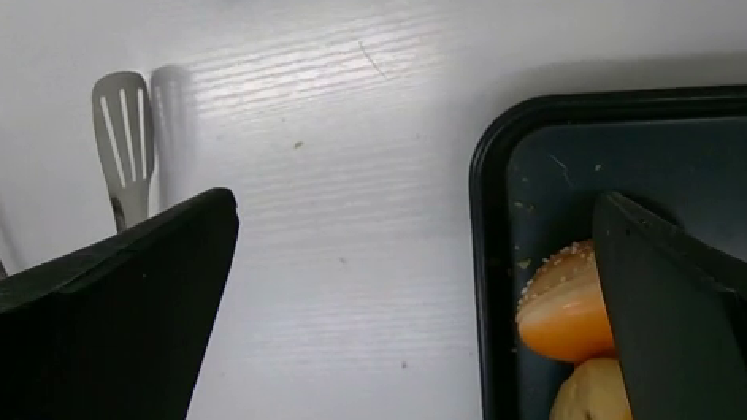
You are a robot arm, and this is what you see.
Where in the image can you see the black tray?
[486, 227]

